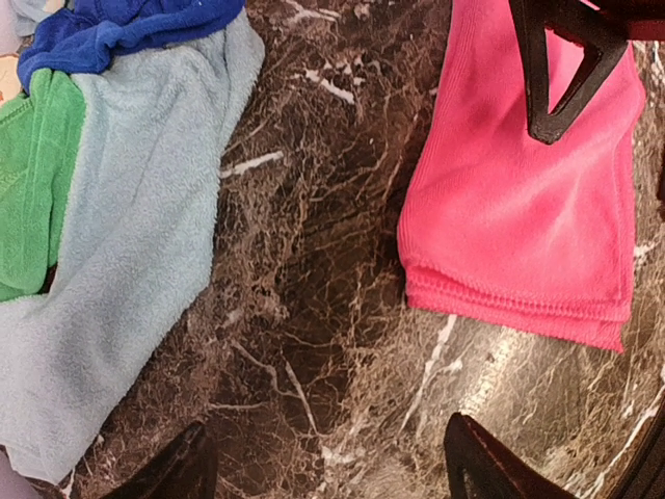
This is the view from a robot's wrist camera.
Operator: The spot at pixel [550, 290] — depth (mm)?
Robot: I'd say 167 mm.
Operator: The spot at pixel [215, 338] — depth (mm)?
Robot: Around 199 mm.
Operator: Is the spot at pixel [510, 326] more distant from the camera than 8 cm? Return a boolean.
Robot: true
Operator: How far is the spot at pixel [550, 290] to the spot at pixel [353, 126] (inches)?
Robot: Best guess: 6 in.
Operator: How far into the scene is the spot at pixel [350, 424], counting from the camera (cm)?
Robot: Around 18 cm.
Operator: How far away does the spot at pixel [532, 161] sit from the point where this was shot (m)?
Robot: Depth: 0.17 m.
